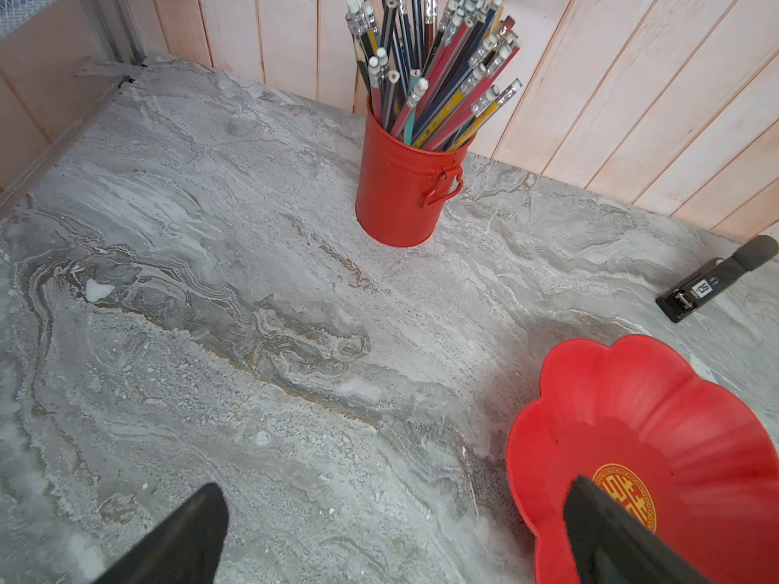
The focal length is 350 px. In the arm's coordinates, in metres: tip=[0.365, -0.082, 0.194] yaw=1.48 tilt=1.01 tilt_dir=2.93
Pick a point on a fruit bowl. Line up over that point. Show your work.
Fruit bowl: at (626, 422)
Where the gripper would land: (341, 513)
Offset right in the image ≈ 0.258 m
Offset up in the image ≈ 0.068 m
Image right, in the arm's axes = (cos(yaw), sin(yaw)) = (cos(1.48), sin(1.48)) = (0.091, 0.996)
Image up, in the arm's axes = (-sin(yaw), cos(yaw)) = (-0.996, 0.091)
Move = offset right × image right + offset up × image up = 0.258 × (0.091, 0.996) + 0.068 × (-0.996, 0.091) = (-0.044, 0.263) m
Goal = tip + move = (0.365, -0.082) + (-0.044, 0.263) = (0.321, 0.181) m
Distance to move = √((-0.044)² + 0.263²) = 0.267 m
Already lined up (within 0.02 m)? 0.267 ≥ 0.02, so no
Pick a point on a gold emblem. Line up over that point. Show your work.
Gold emblem: at (619, 481)
Where the gripper would land: (341, 513)
Offset right in the image ≈ 0.235 m
Offset up in the image ≈ 0.020 m
Image right, in the arm's axes = (cos(yaw), sin(yaw)) = (cos(1.48), sin(1.48)) = (0.091, 0.996)
Image up, in the arm's axes = (-sin(yaw), cos(yaw)) = (-0.996, 0.091)
Move = offset right × image right + offset up × image up = 0.235 × (0.091, 0.996) + 0.020 × (-0.996, 0.091) = (0.001, 0.236) m
Goal = tip + move = (0.365, -0.082) + (0.001, 0.236) = (0.366, 0.154) m
Distance to move = √(0.001² + 0.236²) = 0.236 m
Already lined up (within 0.02 m)? 0.236 ≥ 0.02, so no
